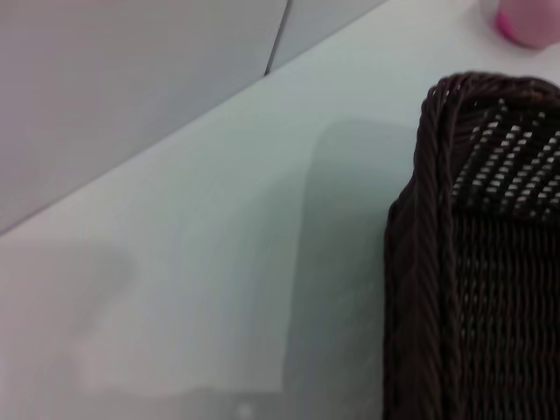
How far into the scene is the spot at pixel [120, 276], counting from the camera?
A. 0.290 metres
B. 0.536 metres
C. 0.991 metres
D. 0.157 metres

A. 0.290 metres

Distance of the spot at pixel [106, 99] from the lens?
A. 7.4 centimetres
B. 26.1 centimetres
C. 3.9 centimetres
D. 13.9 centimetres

B. 26.1 centimetres

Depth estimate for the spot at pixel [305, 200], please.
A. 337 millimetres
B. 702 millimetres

A. 337 millimetres

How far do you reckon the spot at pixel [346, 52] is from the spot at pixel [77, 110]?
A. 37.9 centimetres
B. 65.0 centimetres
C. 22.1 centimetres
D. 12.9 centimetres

C. 22.1 centimetres

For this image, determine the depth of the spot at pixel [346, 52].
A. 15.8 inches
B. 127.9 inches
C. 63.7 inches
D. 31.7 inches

A. 15.8 inches

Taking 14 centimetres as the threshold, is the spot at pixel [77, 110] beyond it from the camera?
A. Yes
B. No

A. Yes

